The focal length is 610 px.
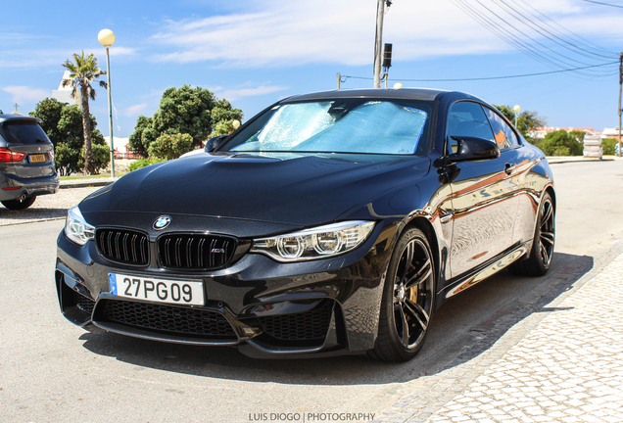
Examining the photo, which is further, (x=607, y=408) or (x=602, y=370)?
(x=602, y=370)

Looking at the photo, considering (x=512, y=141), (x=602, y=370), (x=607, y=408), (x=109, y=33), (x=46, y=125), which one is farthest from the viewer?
(x=46, y=125)

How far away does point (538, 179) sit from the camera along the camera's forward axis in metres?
5.36

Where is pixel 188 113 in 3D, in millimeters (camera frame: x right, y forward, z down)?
(-13383, 65875, -10717)

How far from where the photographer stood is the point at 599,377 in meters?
2.96

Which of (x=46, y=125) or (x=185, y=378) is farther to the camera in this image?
(x=46, y=125)

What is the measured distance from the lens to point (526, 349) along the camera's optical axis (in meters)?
3.42

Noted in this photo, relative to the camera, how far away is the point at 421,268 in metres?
3.35

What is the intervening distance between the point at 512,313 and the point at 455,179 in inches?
47.2

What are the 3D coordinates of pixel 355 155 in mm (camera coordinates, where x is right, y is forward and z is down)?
(269, 3736, -348)

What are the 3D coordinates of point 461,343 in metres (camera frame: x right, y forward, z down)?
(0.90, 3.63, 0.79)

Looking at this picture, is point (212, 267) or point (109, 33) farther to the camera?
point (109, 33)

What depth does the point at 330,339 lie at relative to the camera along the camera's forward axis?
281cm

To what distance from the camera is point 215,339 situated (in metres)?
2.85

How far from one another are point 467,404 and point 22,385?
6.96 feet

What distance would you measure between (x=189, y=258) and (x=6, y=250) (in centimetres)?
475

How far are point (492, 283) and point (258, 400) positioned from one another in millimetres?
3133

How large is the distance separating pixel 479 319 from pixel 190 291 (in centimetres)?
224

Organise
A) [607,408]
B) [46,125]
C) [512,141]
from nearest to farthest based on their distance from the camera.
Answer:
[607,408]
[512,141]
[46,125]

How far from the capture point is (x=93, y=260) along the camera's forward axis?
3061 mm

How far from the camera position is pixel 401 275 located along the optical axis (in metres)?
3.19

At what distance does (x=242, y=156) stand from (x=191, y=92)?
64696mm

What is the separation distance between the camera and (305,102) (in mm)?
4602
